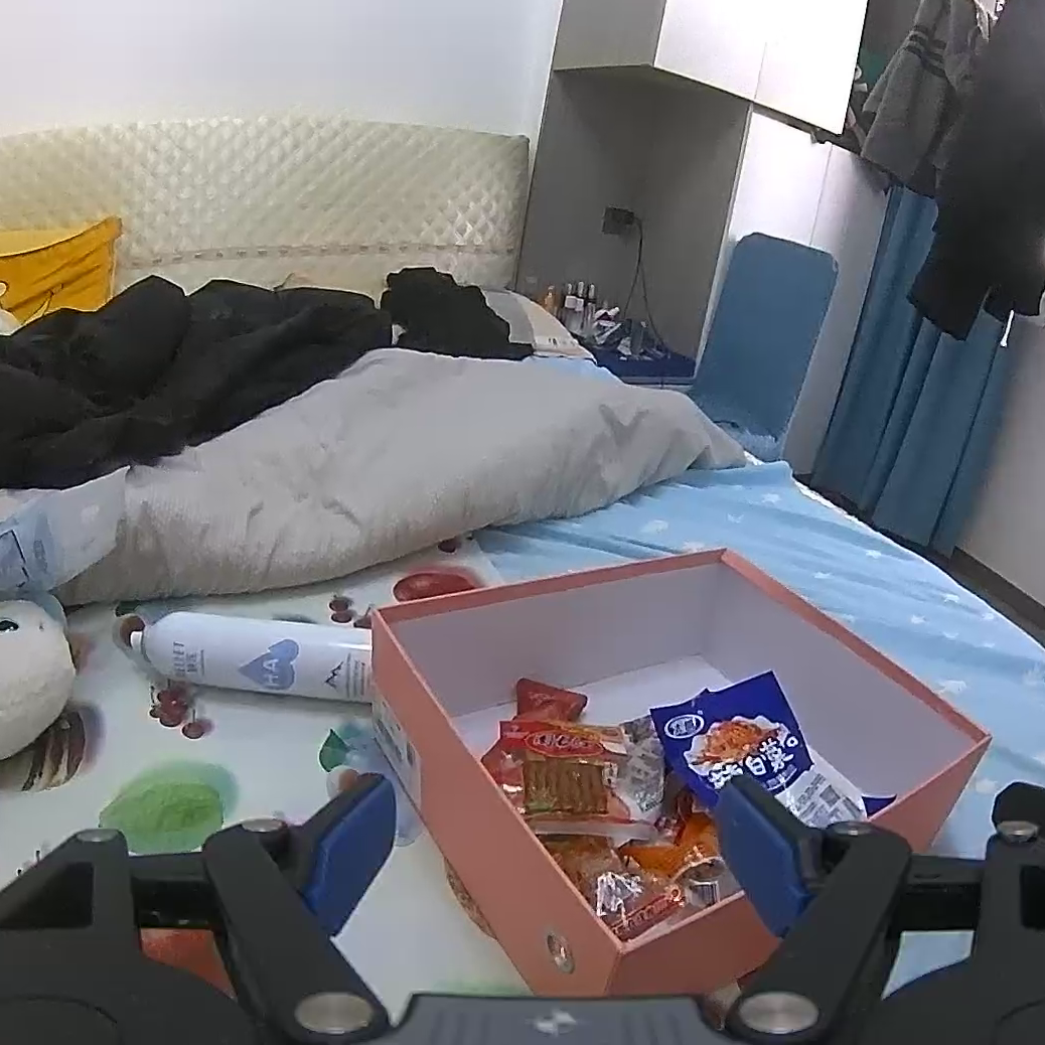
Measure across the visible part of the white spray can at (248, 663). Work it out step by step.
Real span: about 5.7 cm
Edges: (246, 690), (253, 618)
Apparent span = sqrt((253 - 246)^2 + (690 - 618)^2) = 72 px
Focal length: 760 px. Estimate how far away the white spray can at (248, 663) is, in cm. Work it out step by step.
Distance = focal length * real span / apparent span = 760 * 5.7 / 72 = 60.2 cm
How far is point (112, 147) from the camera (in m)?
1.348
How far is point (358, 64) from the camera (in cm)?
159.4
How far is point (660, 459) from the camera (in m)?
1.026
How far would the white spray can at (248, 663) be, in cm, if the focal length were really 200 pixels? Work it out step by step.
Distance = focal length * real span / apparent span = 200 * 5.7 / 72 = 15.8 cm
